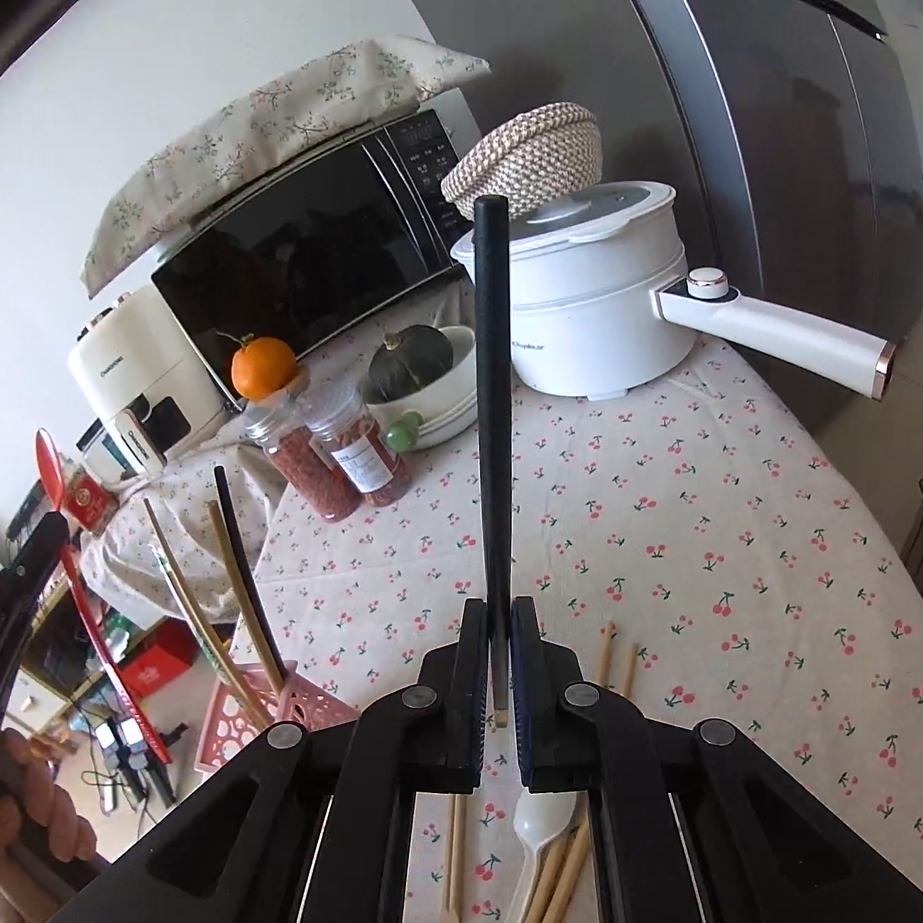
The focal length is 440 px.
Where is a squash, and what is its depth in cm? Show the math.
Position in the image: (413, 357)
Edge pixels: (367, 373), (452, 348)
Apparent span = sqrt((452 - 367)^2 + (373 - 348)^2) = 89 px
Physical span ≈ 9.7 cm
Depth = focal length * physical span / apparent span = 440 * 9.7 / 89 = 48.0 cm
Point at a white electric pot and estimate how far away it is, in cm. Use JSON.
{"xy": [598, 270], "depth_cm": 31.7}
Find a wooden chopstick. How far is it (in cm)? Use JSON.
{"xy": [255, 632], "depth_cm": 17.4}
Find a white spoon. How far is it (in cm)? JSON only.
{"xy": [543, 815], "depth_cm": 19.8}
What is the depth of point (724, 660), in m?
0.22
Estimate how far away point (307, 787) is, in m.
0.06
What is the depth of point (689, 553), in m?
0.28
